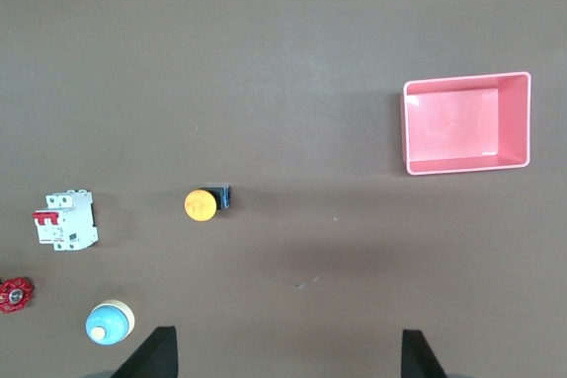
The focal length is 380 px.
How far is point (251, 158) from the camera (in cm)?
52.6
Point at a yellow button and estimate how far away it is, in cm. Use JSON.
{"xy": [201, 205], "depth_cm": 46.2}
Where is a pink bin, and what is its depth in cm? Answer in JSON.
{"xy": [464, 123], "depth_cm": 50.5}
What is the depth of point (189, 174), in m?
0.534
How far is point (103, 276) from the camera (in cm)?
56.8
